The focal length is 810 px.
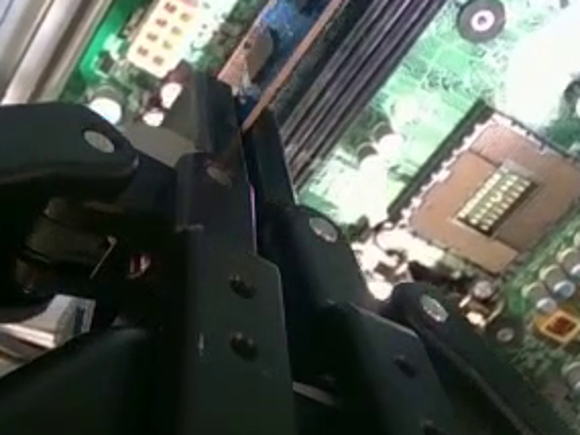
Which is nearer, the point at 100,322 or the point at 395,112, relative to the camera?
the point at 100,322

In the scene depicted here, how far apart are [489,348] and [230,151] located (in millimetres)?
50

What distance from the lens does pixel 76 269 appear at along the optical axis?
10.9 centimetres

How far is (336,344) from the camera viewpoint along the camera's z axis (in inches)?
3.85

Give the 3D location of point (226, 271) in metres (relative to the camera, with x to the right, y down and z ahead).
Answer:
(-0.007, 0.006, 0.094)

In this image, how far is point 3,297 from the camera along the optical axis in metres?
0.10

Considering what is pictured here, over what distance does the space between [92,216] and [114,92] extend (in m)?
0.10

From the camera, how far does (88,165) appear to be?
102 millimetres

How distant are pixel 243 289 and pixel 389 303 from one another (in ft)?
0.11

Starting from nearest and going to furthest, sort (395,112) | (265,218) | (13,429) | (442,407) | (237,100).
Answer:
(13,429) < (442,407) < (265,218) < (237,100) < (395,112)

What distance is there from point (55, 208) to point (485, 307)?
0.18 metres

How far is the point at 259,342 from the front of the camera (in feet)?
0.28

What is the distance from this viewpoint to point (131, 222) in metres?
0.11

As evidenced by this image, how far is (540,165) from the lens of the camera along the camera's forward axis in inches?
8.88

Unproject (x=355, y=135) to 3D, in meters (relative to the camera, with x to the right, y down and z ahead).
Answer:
(0.017, -0.022, 0.216)

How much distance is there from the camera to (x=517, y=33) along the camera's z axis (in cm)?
20.4

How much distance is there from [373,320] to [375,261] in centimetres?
13.5

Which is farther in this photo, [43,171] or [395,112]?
[395,112]

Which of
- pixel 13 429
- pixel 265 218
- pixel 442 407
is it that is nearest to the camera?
pixel 13 429

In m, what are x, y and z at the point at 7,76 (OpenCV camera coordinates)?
(-0.076, -0.038, 0.208)

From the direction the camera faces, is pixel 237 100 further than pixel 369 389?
Yes

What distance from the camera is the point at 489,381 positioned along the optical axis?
0.360 feet
